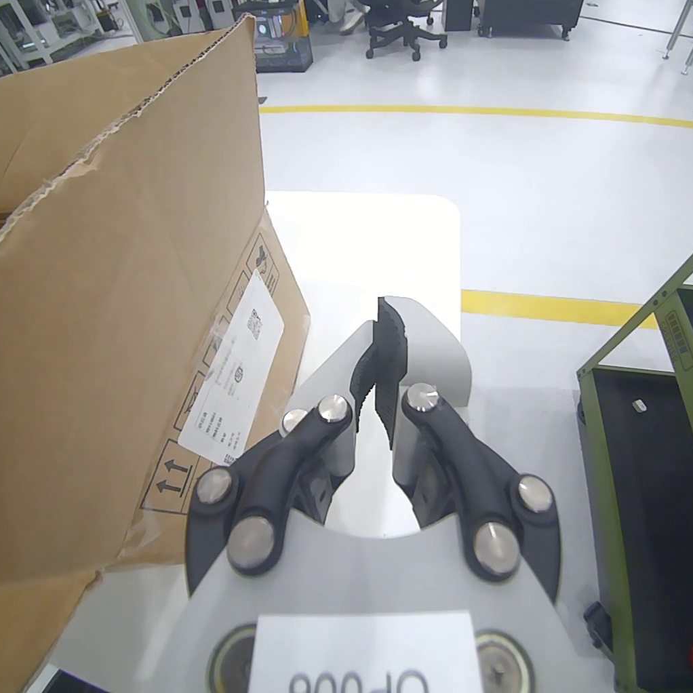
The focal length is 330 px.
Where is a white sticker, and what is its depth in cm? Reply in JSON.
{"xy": [220, 420], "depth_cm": 21.4}
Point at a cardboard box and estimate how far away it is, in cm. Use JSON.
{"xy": [129, 231], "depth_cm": 10.2}
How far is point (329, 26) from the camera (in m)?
2.846
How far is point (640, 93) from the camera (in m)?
1.945
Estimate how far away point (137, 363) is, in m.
0.124
